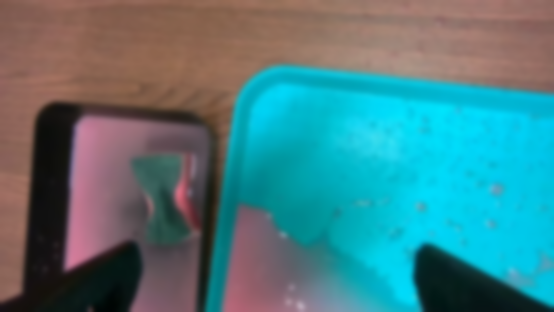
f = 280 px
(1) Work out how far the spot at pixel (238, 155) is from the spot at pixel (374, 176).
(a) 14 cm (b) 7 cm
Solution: a
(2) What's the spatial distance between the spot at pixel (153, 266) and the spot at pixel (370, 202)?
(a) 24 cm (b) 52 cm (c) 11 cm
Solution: a
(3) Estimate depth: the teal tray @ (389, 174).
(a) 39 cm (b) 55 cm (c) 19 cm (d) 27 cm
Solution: d
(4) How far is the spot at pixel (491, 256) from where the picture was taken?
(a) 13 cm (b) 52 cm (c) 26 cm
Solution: c
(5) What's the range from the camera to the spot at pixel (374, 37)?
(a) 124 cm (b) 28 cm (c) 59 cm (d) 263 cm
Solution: b
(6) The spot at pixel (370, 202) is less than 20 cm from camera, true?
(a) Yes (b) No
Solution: b
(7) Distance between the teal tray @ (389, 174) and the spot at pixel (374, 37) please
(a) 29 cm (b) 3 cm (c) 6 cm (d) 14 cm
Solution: d
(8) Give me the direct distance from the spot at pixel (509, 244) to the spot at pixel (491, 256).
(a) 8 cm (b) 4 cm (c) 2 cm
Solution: c
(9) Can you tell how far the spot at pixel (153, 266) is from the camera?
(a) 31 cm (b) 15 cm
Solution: a
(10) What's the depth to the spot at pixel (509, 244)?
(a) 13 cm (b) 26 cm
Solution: b
